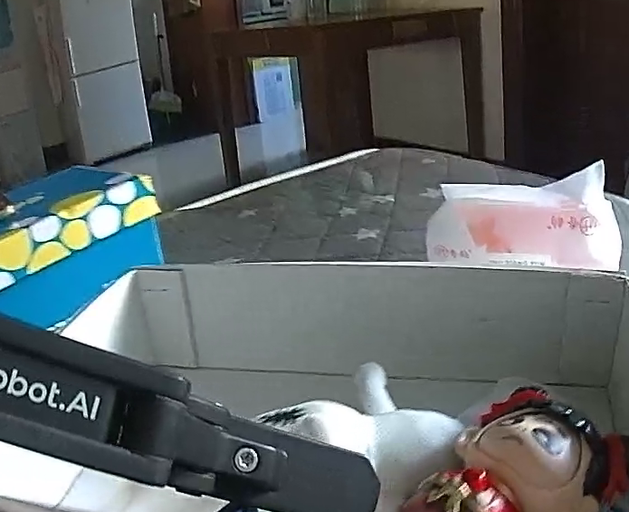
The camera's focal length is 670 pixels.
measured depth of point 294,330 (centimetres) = 37
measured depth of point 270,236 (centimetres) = 62
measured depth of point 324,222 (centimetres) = 63
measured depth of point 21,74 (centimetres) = 417
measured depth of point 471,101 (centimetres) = 265
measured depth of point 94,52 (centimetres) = 408
